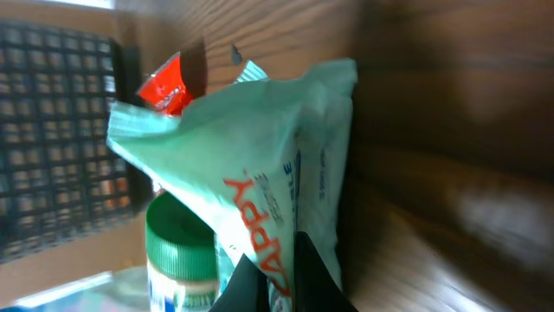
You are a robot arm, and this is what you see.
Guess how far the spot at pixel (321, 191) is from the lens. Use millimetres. ~101 mm
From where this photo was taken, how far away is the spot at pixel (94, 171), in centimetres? ~47.0 cm
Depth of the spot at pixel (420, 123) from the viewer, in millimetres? ~85 mm
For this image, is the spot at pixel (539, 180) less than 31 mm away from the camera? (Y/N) N
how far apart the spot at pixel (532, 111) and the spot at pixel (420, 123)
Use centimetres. ~2.6 cm
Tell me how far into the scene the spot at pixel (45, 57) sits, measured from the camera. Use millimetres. ~406 mm
